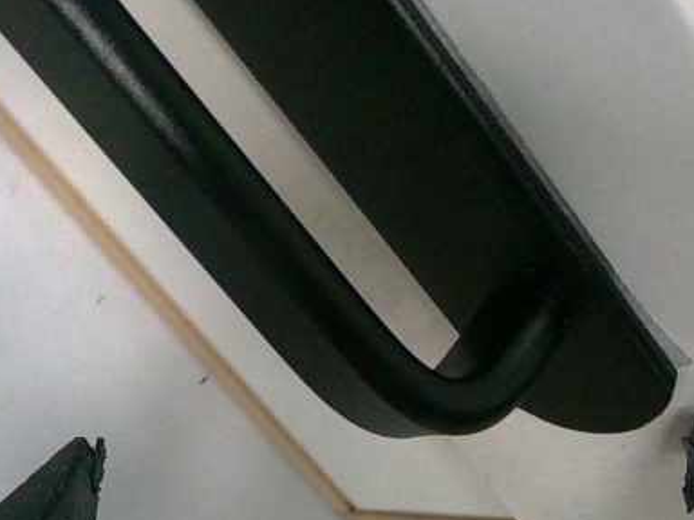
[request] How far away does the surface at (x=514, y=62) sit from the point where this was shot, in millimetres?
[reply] ~84 millimetres.
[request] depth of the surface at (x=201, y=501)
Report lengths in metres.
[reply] ~0.235 metres.
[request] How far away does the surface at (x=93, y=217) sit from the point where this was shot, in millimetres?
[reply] ~229 millimetres.
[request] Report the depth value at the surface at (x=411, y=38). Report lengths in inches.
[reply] ~3.2 inches.
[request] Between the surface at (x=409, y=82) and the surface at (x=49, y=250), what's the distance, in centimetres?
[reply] ~17.5 centimetres.
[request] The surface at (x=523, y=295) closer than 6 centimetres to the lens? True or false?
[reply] False.
